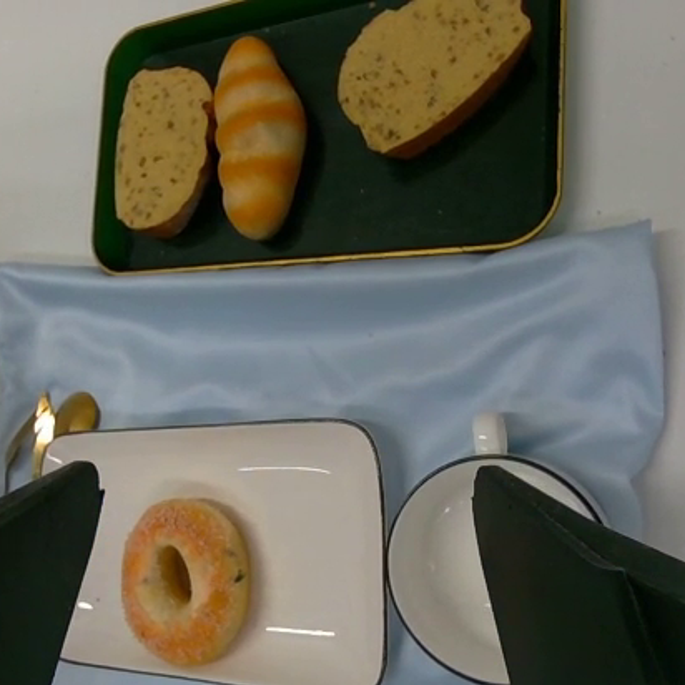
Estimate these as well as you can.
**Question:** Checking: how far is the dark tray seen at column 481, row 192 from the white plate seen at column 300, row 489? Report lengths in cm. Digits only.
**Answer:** 19.8

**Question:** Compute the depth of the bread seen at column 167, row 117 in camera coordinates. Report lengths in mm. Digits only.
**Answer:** 435

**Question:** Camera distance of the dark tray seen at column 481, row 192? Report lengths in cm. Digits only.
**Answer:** 36.6

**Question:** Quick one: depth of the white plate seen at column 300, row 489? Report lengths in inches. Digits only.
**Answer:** 15.0

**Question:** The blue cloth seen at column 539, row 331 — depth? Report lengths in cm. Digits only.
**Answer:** 33.4

